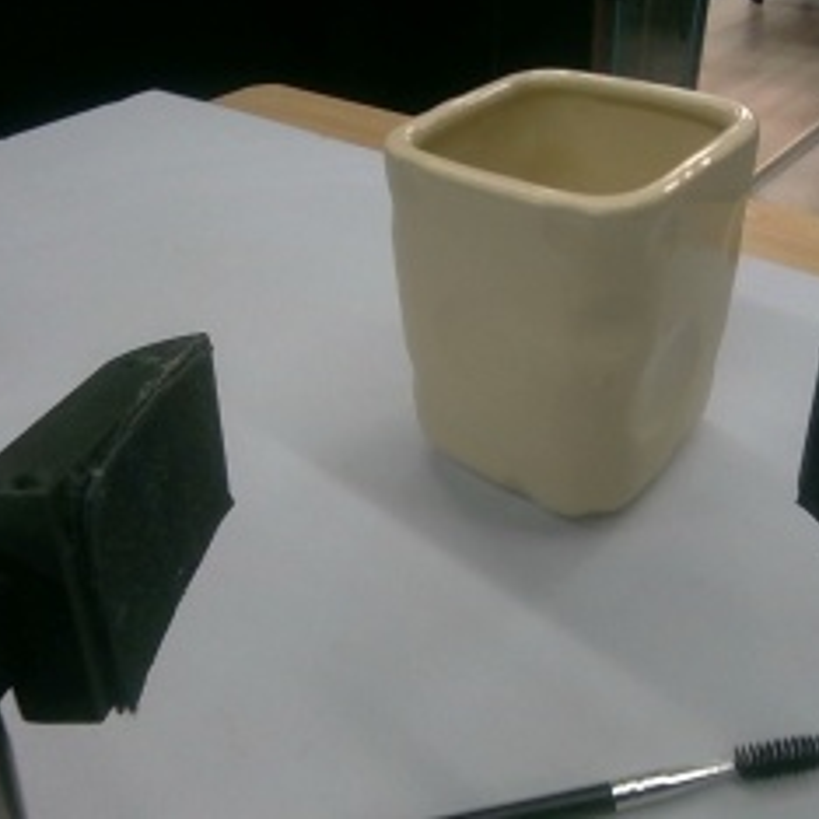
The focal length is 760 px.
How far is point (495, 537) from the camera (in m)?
0.23
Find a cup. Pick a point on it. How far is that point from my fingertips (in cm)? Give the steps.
Where the fingertips would meet: at (520, 457), depth ≈ 11.2 cm
Cup: at (519, 229), depth ≈ 17.6 cm
Forward = object depth - fingertip depth = 17.6 - 11.2 = 6.4 cm
Right of the fingertips ≈ 0.5 cm
Down from the fingertips ≈ -4.8 cm
Distance = √(forward² + right² + down²) = √(6.4² + 0.5² + (-4.8)²) = 8.0 cm
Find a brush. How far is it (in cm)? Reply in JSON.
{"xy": [789, 757], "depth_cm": 17.2}
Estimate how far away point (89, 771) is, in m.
0.18
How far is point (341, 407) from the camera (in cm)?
28.7
